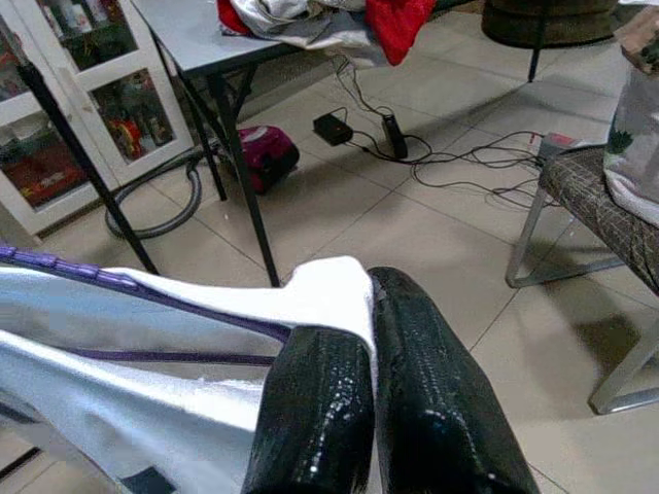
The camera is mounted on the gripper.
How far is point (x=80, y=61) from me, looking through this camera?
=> The estimated depth of point (x=80, y=61) from the camera is 1.318 metres.
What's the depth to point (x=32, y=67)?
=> In this image, the depth of point (x=32, y=67) is roughly 0.682 metres.
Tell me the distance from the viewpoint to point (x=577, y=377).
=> The depth of point (x=577, y=377) is 0.874 metres.
